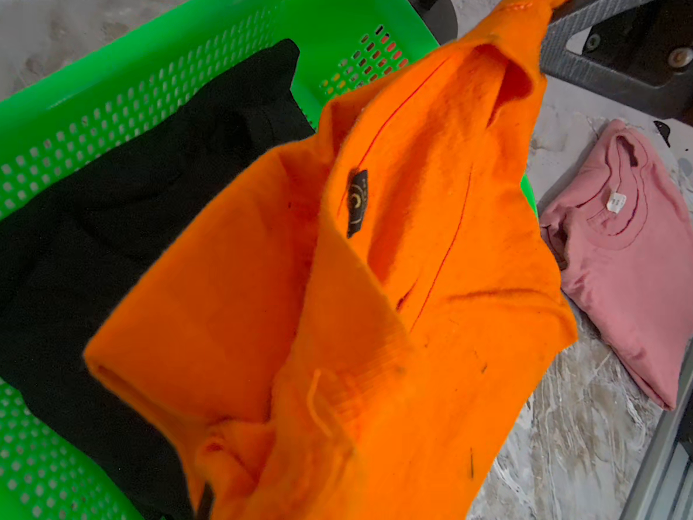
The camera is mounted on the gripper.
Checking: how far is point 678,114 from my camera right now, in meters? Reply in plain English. Roughly 0.198 m.
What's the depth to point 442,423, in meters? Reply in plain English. That's 0.194 m.
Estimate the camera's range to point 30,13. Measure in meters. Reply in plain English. Somewhere near 0.229 m.
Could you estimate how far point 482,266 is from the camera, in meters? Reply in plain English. Roughly 0.209 m from the viewpoint.
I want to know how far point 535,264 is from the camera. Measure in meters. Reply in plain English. The depth is 0.238 m.
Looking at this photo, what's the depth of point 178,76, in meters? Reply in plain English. That's 0.210 m.
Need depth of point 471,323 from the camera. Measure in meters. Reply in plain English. It's 0.214 m away.
